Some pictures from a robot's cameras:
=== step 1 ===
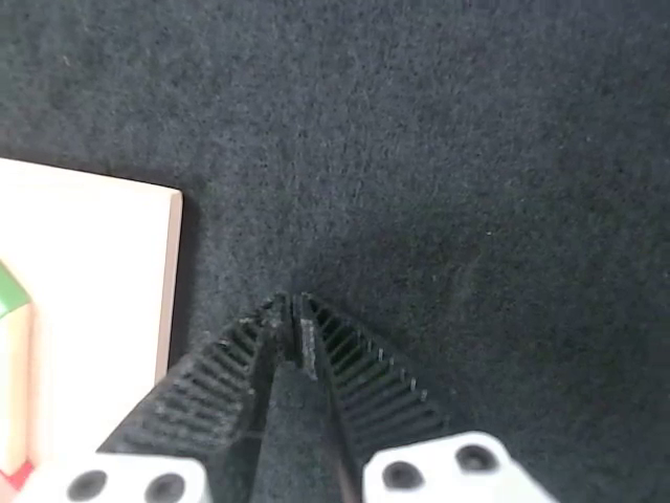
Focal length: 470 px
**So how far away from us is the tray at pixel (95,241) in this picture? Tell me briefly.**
12 cm, roughly.

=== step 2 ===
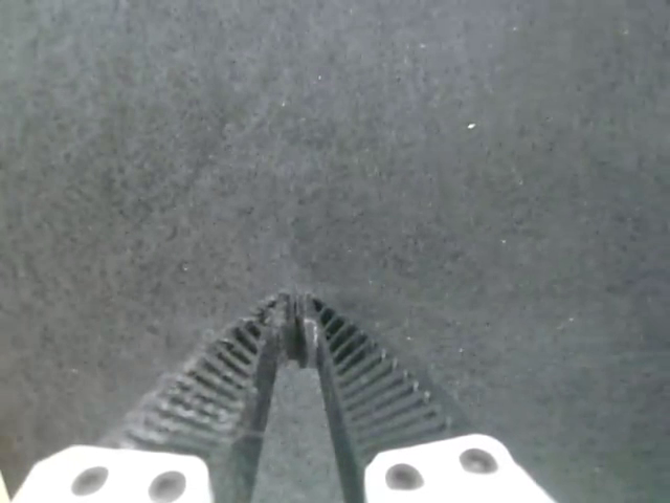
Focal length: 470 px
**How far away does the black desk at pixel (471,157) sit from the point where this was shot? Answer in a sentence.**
It's roughly 12 cm from the lens.

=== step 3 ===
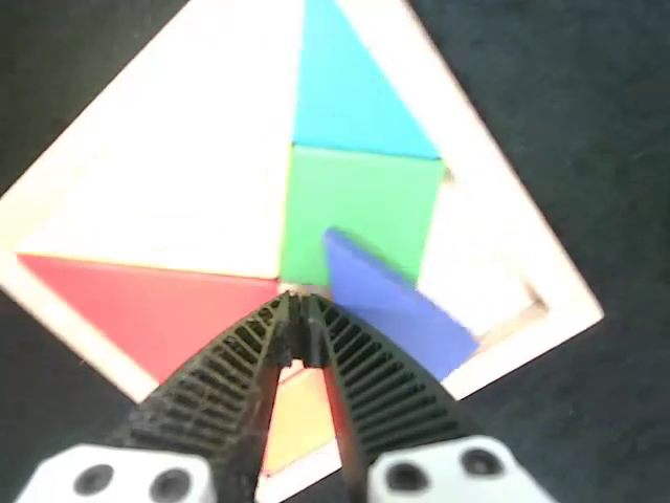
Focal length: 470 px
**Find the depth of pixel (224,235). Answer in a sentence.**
It's about 12 cm away.

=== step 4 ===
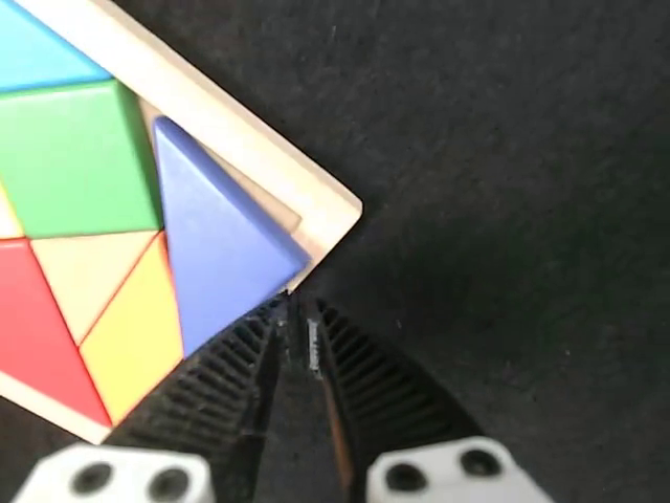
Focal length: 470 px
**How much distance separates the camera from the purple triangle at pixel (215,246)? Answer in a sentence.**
I'd say 12 cm.

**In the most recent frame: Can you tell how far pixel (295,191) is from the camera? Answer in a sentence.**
It's about 12 cm away.

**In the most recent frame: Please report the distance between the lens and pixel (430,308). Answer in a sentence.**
That's 14 cm.

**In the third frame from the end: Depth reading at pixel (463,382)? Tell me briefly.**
13 cm.

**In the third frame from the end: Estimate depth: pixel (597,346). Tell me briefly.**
Estimated at 13 cm.

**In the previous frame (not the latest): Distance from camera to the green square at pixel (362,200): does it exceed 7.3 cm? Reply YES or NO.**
YES

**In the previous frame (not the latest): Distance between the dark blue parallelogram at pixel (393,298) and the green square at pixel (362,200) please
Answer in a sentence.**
My estimate is 3 cm.

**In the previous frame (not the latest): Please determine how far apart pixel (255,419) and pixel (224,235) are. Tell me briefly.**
Somewhere around 5 cm.

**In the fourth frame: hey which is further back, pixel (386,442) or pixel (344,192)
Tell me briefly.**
Pixel (344,192), by depth.

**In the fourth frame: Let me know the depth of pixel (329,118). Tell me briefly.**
Maybe 12 cm.

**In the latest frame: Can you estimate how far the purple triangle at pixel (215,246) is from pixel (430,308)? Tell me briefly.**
Somewhere around 6 cm.

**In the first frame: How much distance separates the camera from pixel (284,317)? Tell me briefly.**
About 12 cm.

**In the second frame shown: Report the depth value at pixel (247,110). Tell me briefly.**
Around 13 cm.

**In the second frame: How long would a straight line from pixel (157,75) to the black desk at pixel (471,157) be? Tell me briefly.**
About 9 cm.

